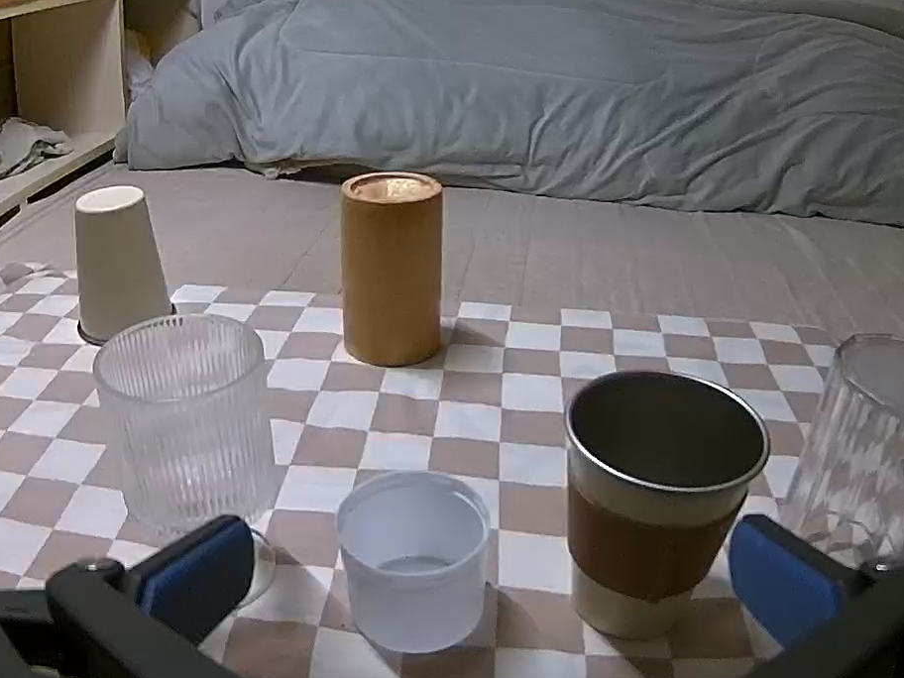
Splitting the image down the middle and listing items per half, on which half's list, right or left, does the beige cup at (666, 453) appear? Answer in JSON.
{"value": "right"}
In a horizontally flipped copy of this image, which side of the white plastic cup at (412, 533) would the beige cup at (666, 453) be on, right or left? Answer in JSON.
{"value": "left"}
